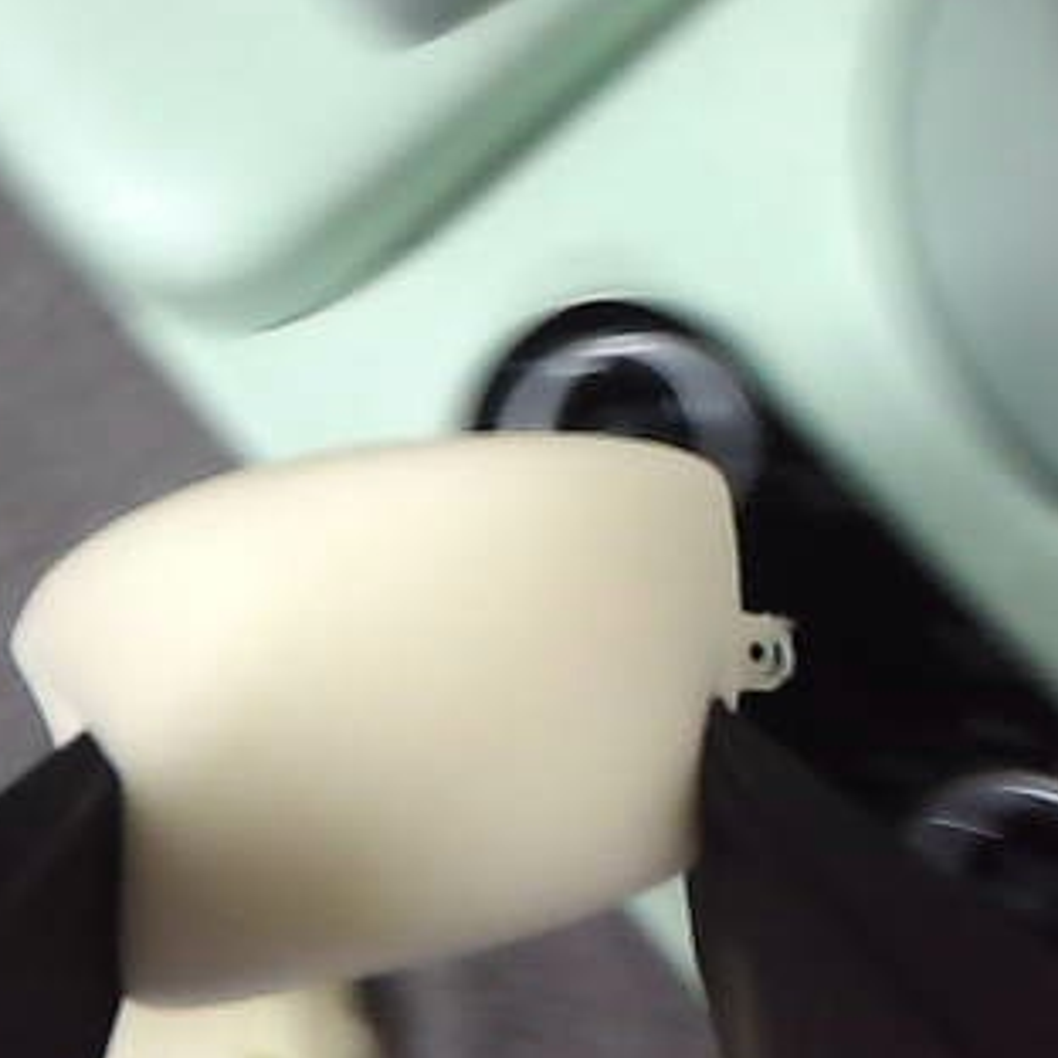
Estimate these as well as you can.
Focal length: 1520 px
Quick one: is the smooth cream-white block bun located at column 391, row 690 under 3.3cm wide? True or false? false
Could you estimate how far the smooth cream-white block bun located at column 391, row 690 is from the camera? roughly 4.2in
